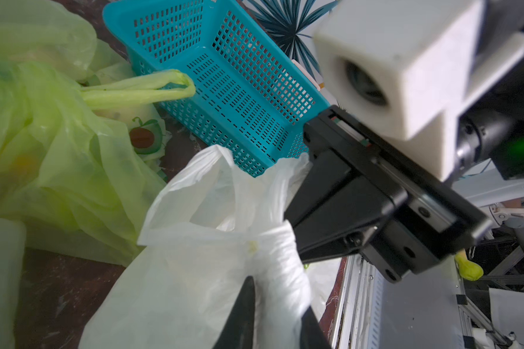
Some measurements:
sideways and up-down end effector shift to the yellow-green bag at (65, 155) (millimetres; positive means left and up) ... +151, +33
TCP to the yellow-green bag at (65, 155) along tool axis (millimetres) ... 73
